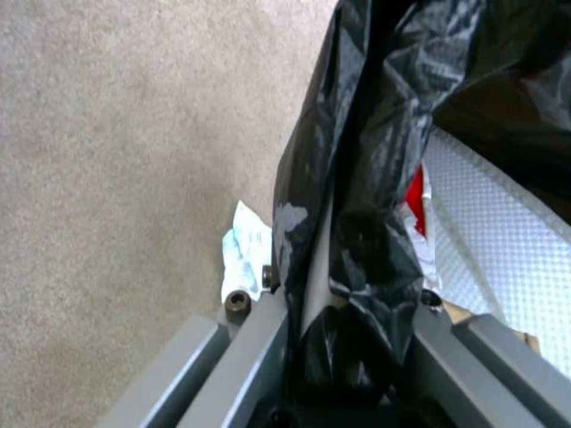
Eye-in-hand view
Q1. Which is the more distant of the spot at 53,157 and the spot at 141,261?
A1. The spot at 141,261.

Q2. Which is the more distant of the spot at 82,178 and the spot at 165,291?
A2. The spot at 165,291.

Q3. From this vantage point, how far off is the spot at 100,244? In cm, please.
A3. 31.6 cm.

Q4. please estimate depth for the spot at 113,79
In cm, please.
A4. 33.9 cm.

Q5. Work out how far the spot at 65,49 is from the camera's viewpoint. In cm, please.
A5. 30.9 cm.

